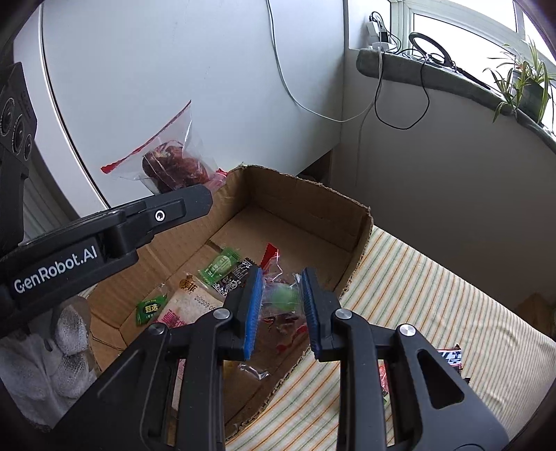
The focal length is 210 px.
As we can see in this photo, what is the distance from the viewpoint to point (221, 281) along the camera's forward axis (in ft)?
0.680

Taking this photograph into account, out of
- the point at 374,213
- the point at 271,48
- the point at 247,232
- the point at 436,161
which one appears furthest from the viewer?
the point at 374,213

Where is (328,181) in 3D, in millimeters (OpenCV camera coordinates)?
(182, -138, 764)

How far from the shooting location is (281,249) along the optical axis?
23.5 cm

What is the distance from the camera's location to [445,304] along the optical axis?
168mm

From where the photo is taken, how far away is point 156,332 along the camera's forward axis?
61 millimetres

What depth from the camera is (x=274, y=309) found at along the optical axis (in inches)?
4.63

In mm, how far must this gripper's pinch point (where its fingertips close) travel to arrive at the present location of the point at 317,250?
111

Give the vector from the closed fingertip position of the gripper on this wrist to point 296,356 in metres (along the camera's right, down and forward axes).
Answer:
(0.010, 0.053, -0.011)

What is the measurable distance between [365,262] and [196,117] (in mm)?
294

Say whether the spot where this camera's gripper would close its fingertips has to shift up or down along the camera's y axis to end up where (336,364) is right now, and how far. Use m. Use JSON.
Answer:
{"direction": "down", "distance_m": 0.090}

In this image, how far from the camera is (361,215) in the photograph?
0.191m

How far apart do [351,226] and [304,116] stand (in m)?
0.349

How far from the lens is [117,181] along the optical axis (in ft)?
0.713

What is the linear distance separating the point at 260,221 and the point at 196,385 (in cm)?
22.8

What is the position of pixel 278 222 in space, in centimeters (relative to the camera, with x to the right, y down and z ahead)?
(0.0, 0.5, 26.3)

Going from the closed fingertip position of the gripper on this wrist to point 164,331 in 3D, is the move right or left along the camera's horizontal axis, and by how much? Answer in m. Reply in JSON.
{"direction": "left", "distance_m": 0.043}

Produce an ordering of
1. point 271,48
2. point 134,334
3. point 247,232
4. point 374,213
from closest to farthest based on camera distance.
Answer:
1. point 134,334
2. point 247,232
3. point 271,48
4. point 374,213

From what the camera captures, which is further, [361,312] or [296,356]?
[361,312]

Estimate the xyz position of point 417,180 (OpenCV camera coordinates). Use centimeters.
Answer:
(39.4, -10.9, 51.2)

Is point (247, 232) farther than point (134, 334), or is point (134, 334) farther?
point (247, 232)

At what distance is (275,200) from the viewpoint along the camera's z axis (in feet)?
0.851

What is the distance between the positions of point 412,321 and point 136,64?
0.414 meters

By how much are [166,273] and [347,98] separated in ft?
1.989

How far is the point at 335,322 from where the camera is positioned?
7.4cm

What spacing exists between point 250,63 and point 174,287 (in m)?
0.344

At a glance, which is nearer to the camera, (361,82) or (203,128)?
(203,128)
